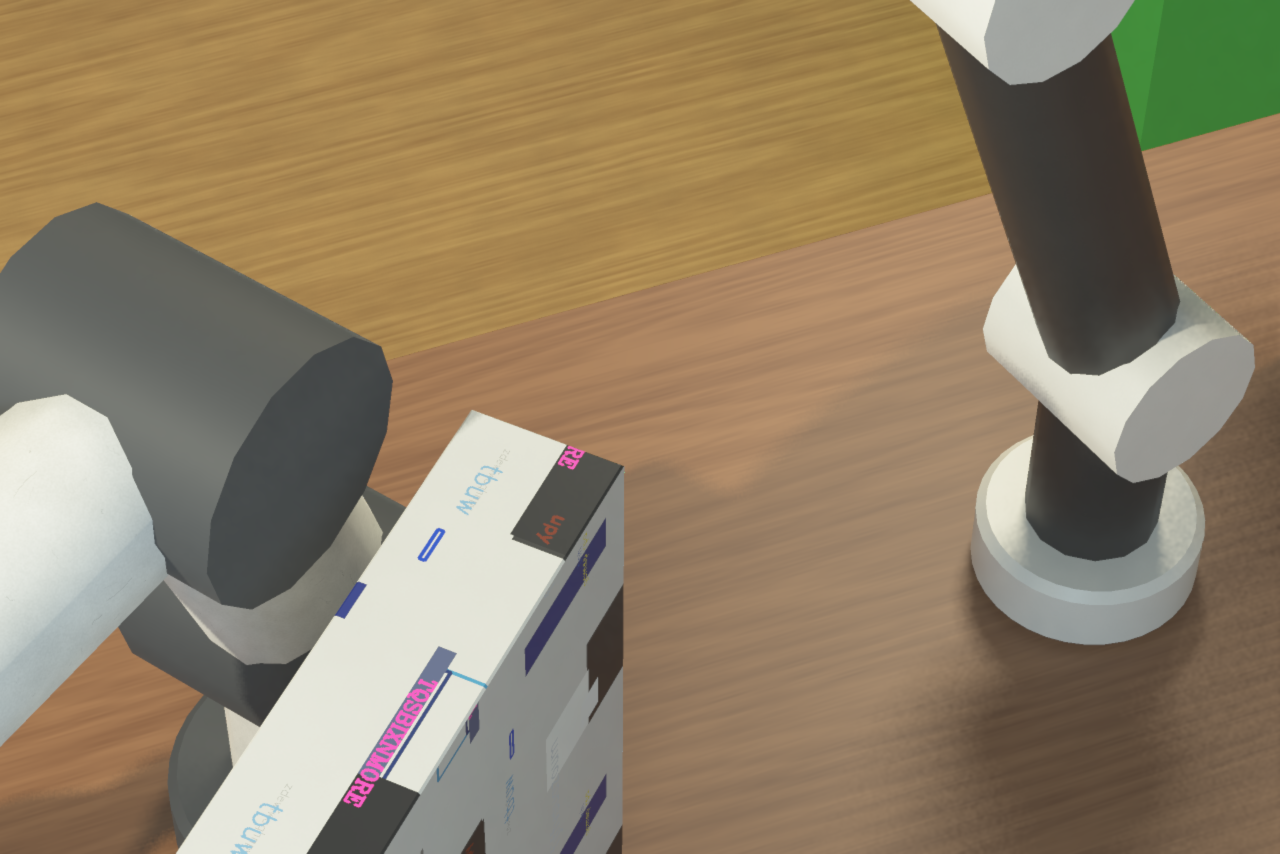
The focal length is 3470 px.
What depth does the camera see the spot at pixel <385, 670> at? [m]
1.07 m

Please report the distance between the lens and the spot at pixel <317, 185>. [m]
2.51 m

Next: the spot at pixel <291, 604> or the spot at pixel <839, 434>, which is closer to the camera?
the spot at pixel <291, 604>

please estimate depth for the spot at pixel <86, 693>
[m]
1.43 m

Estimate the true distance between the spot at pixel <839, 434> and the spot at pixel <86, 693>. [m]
0.35 m

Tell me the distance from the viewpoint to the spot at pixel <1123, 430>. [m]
1.34 m

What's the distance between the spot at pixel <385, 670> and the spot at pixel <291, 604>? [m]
0.14 m

